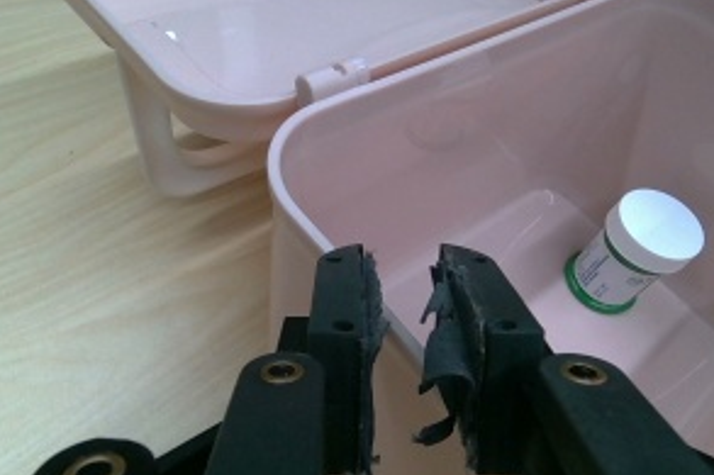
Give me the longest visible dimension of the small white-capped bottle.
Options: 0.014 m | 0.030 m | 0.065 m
0.065 m
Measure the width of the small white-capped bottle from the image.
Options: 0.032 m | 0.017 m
0.032 m
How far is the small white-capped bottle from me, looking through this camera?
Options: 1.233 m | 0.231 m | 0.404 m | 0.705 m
0.231 m
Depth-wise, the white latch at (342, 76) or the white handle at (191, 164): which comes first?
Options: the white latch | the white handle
the white latch
